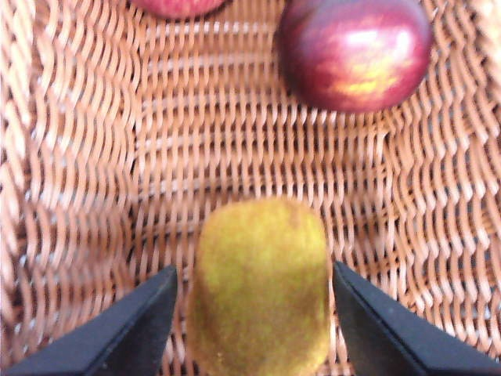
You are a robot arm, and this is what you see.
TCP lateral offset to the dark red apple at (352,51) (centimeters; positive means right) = 3.7
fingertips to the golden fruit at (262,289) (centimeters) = 0.7
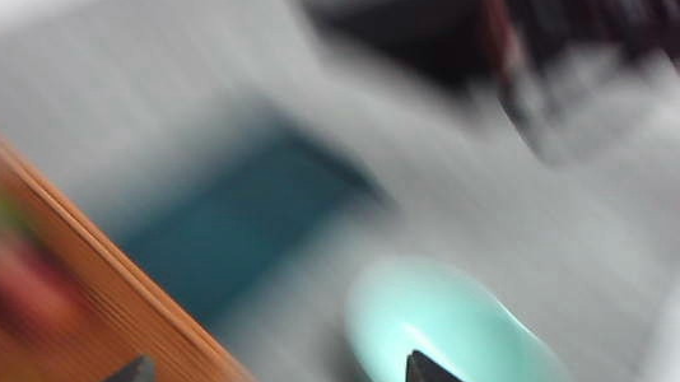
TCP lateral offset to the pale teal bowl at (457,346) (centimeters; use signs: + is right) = 13.1
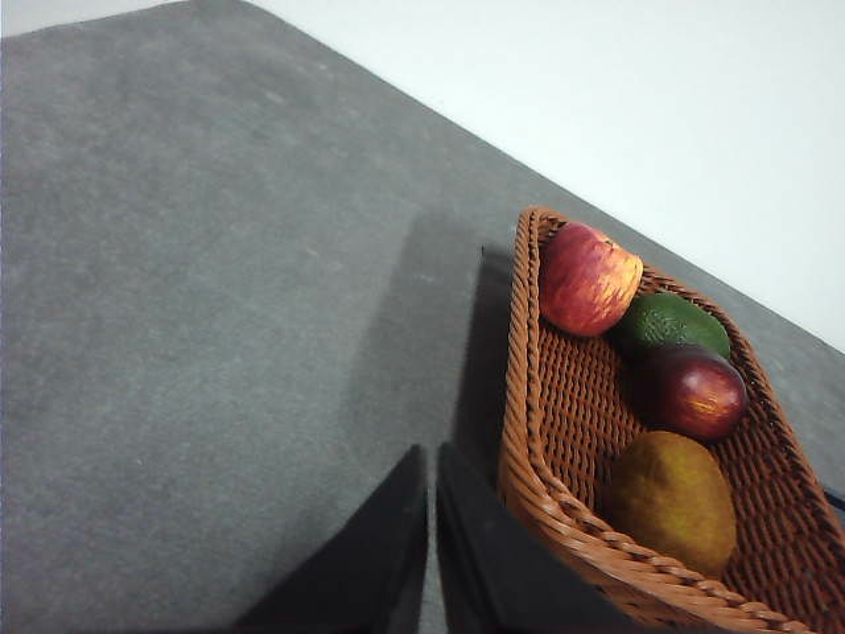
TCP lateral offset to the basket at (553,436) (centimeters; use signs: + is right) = 6.5
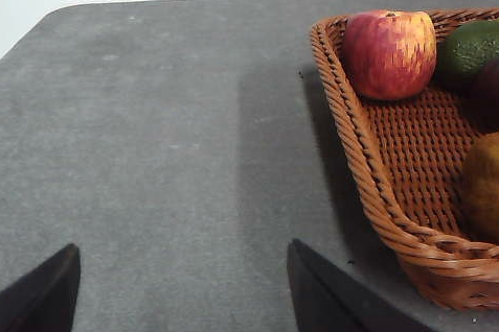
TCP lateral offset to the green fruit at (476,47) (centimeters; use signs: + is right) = 22.0
